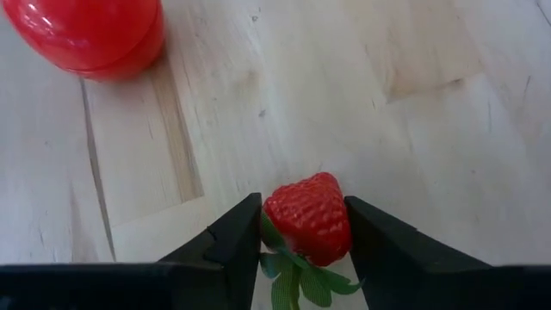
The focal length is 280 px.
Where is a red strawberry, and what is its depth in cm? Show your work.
Pixel: (305, 207)
Endpoints: (295, 183), (328, 264)
Apparent size = sqrt((328 - 295)^2 + (264 - 183)^2) = 87 px
Actual size: about 2.7 cm
Depth = focal length * actual size / apparent size = 280 * 2.7 / 87 = 8.7 cm
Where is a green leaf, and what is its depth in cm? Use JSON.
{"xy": [316, 292], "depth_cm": 9.0}
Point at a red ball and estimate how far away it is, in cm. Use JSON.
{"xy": [98, 37], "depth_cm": 10.0}
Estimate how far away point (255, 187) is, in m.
0.116
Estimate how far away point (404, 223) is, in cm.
8.0
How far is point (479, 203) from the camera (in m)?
0.107
